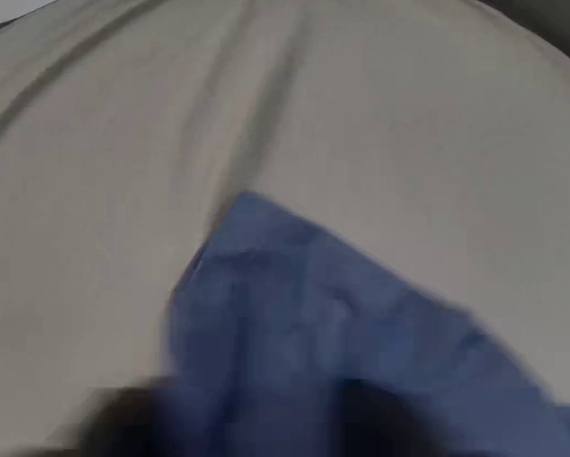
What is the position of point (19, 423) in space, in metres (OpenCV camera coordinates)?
(-0.099, 0.073, 0.072)

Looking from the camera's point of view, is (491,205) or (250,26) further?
(250,26)

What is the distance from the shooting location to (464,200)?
0.467 ft

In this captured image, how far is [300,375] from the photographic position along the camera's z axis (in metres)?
0.121

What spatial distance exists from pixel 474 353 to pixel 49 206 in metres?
0.220

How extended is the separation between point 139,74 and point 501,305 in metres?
0.253

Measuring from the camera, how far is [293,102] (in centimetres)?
17.2

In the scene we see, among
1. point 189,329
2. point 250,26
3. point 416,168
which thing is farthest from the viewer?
point 250,26

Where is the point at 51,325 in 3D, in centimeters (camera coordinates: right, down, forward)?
(-9.1, 3.7, 9.5)

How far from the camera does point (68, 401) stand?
8.1cm

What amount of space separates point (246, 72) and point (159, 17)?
167 millimetres

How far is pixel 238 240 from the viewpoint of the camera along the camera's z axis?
0.400 ft

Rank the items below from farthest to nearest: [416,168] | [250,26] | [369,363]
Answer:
[250,26] → [416,168] → [369,363]

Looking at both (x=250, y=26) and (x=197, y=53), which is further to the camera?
(x=250, y=26)

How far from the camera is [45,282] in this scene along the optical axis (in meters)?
0.104

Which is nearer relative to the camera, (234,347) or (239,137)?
(234,347)

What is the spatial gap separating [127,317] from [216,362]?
0.142ft

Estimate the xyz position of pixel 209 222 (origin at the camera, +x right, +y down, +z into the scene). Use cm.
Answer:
(-3.1, -0.3, 12.5)

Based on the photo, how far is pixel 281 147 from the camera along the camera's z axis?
5.92 inches

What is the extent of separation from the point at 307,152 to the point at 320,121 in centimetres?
2.7

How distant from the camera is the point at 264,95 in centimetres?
17.5

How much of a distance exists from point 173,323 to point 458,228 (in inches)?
5.04

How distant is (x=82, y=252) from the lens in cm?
11.3
